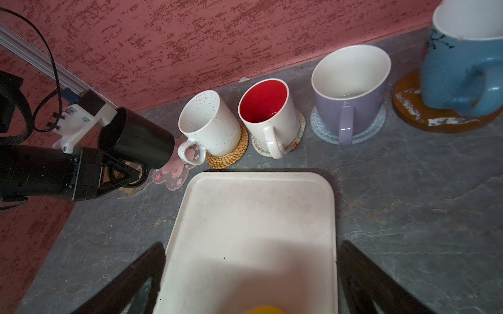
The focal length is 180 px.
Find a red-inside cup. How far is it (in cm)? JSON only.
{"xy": [264, 99], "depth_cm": 30.9}
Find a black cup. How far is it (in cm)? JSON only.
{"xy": [131, 139], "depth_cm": 29.5}
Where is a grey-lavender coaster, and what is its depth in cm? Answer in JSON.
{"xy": [322, 131], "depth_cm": 29.5}
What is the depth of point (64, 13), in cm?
42.0
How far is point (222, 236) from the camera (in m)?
0.29
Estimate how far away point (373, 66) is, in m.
0.23
